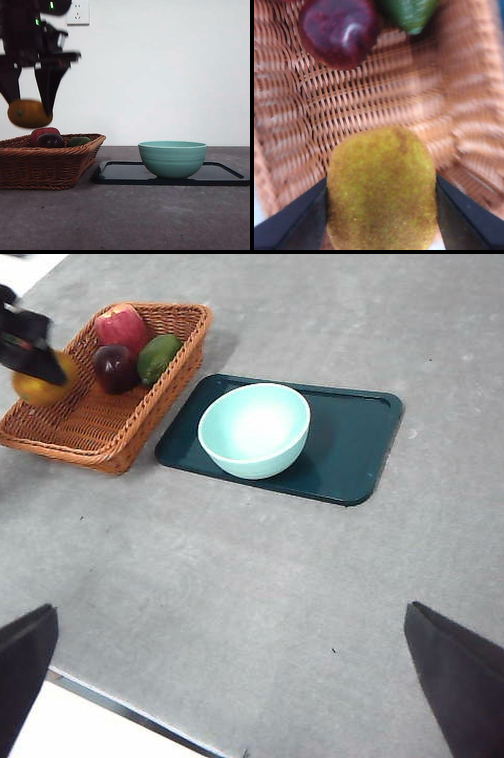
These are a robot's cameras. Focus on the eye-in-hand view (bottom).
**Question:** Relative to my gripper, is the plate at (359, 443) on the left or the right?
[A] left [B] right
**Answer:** [B]

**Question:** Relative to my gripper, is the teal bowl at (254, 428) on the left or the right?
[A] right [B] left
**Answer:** [A]

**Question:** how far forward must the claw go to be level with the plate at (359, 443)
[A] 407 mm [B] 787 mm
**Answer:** [A]

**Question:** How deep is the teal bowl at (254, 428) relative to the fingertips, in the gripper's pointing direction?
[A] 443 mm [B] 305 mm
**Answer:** [A]

